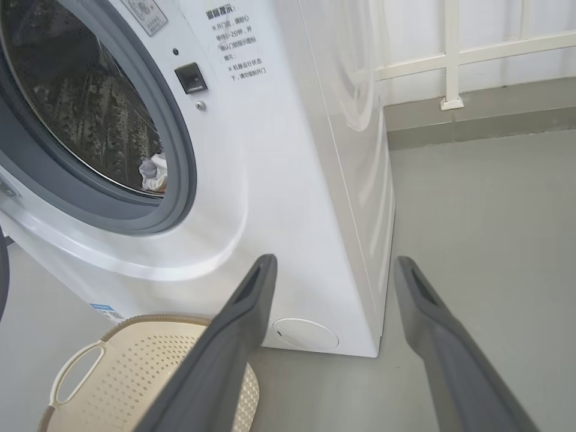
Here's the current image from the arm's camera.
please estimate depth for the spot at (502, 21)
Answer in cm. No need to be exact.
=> 71 cm
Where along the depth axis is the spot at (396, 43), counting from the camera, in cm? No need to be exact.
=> 80 cm
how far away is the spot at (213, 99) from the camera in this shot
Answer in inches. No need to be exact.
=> 10 in
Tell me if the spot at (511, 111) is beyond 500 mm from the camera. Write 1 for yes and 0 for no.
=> 1
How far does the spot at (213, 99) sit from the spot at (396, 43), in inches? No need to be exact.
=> 30 in
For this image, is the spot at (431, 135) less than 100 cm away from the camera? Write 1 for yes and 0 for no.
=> 1
